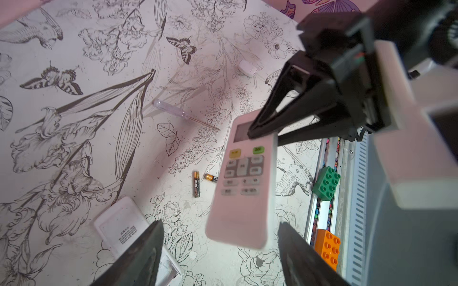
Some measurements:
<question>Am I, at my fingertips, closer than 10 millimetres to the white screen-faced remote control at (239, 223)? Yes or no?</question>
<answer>no</answer>
